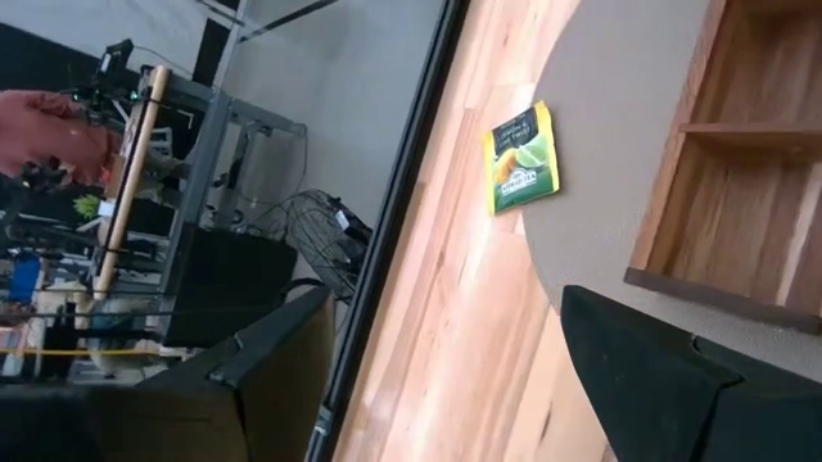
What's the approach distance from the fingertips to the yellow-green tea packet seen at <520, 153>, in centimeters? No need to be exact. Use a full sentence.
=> For the fingertips to be even with the yellow-green tea packet seen at <520, 153>, the arm must advance 23 cm.
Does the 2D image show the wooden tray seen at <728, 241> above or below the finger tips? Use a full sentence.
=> In the 2D image, the wooden tray seen at <728, 241> is above the finger tips.
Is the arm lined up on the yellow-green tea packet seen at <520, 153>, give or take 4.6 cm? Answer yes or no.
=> No.
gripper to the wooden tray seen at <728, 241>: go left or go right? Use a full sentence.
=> The side of the gripper that the wooden tray seen at <728, 241> is on is the right.
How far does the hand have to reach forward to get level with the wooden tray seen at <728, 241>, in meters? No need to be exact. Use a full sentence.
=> In the pointing direction, the distance still to close between the jaws and the wooden tray seen at <728, 241> is 0.10 m.
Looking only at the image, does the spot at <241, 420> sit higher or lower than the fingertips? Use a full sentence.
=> The spot at <241, 420> is lower in the image.
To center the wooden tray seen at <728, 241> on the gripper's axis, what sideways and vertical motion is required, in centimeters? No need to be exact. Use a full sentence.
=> In the end effector's frame, pointing the fingers straight at the wooden tray seen at <728, 241> calls for a shift of 15 cm right and 2 cm down.
